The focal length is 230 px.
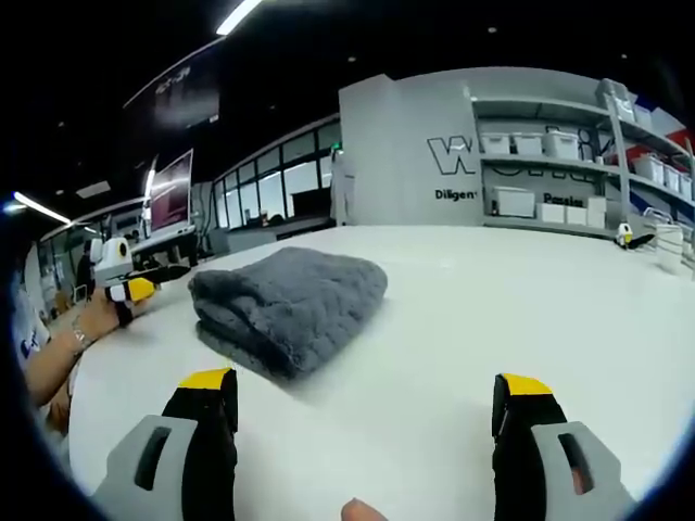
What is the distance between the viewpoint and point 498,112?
5.106 ft

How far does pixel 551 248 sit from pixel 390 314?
1.718 feet

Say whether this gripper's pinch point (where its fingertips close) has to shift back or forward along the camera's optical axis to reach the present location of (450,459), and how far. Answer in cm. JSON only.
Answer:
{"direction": "back", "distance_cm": 4.5}

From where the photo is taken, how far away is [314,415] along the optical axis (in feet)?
0.408

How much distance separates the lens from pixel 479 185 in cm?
164.8

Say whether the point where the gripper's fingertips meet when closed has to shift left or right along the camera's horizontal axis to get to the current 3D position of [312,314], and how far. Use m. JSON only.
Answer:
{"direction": "left", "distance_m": 0.046}

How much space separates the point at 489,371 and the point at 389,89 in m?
3.136

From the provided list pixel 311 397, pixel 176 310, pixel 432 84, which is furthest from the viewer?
pixel 432 84

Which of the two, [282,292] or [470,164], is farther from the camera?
[470,164]

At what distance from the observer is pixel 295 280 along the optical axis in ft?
0.664

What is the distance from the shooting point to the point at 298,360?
13.3 cm

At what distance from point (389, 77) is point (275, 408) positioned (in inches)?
129.52

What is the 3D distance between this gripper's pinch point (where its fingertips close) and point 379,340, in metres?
0.079

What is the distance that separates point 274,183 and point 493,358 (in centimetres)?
527.7

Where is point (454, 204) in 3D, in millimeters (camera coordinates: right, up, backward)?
(1063, 767, -2388)

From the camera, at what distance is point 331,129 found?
3.476 m

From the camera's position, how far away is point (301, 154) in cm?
397.7

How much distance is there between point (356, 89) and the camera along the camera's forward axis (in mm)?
2336

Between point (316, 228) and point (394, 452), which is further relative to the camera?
point (316, 228)

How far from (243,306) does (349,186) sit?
2.781 meters

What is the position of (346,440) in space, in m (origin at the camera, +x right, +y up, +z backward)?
(-0.008, -0.096, -0.105)

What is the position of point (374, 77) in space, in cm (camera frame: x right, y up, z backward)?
(16.8, 252.8, -218.3)

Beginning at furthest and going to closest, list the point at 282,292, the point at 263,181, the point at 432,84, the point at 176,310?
1. the point at 263,181
2. the point at 432,84
3. the point at 176,310
4. the point at 282,292

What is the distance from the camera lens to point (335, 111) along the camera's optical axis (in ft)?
10.640

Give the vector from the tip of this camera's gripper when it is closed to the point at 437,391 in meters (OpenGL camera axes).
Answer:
(0.041, -0.026, -0.008)

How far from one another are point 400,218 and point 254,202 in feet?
13.296

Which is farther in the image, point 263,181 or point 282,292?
point 263,181
